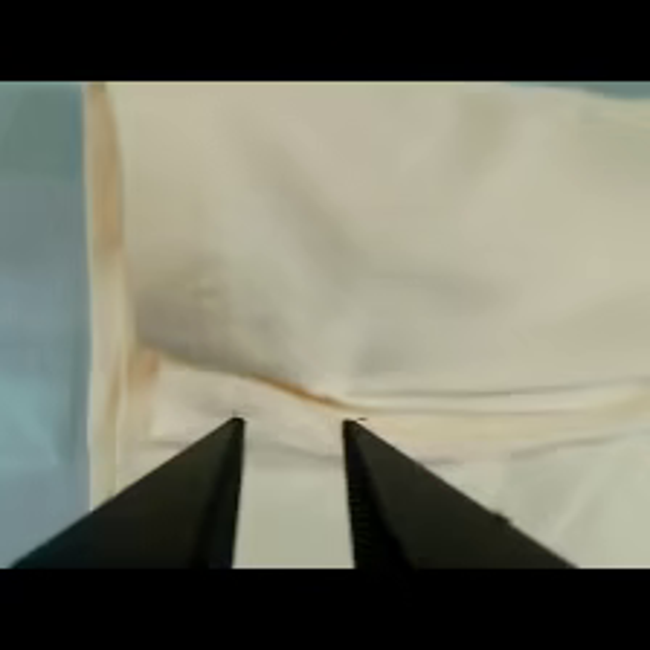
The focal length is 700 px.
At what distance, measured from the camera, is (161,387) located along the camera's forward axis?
0.193 m

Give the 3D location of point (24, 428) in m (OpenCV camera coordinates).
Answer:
(-0.073, 0.024, 0.184)

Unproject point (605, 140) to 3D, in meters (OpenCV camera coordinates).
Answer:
(0.091, -0.059, 0.209)

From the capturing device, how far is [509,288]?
0.719ft

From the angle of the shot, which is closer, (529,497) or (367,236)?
(367,236)

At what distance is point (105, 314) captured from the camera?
0.179 meters

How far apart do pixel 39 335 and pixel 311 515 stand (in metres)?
0.106

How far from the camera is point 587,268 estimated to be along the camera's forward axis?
0.227 metres

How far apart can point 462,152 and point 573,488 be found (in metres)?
0.150

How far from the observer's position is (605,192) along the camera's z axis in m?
0.217

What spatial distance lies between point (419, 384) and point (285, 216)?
0.074 metres

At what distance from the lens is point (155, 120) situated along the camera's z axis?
16.4 cm

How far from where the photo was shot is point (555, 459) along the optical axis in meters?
0.264

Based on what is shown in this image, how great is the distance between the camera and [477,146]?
0.641 ft

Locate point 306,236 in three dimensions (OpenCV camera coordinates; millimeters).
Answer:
(1, -27, 188)

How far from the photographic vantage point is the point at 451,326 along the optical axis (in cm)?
21.8

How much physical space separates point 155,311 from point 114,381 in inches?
0.89

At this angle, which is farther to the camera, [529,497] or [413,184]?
[529,497]

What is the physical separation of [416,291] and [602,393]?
9.7 cm
